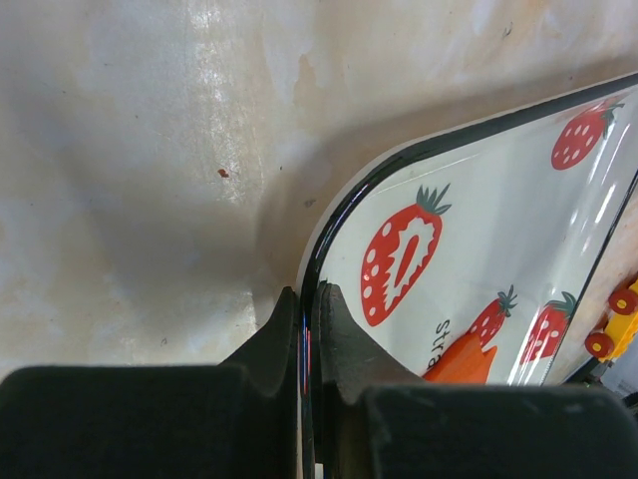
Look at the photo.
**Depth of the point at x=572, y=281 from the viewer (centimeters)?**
34.0

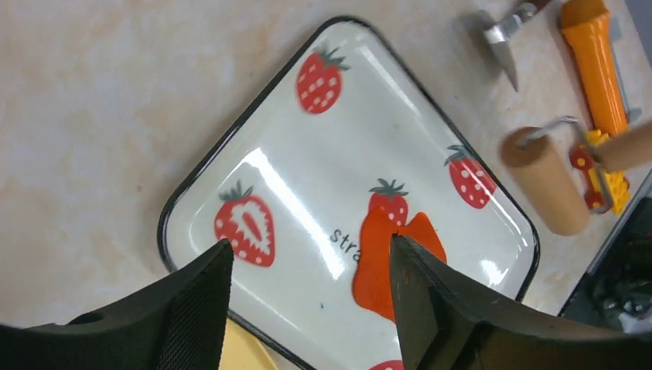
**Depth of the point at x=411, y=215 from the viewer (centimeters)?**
37.7

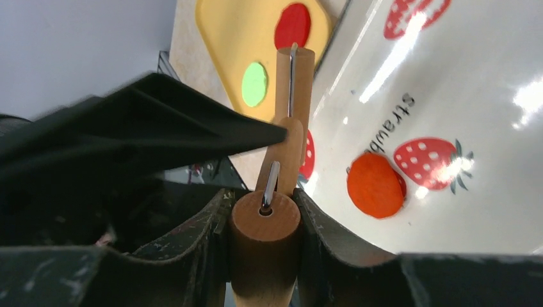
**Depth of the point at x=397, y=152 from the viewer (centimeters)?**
26.5

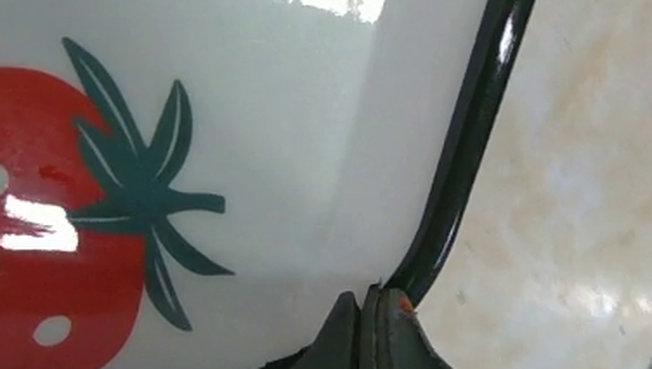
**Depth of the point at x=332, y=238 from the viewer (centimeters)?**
15.9

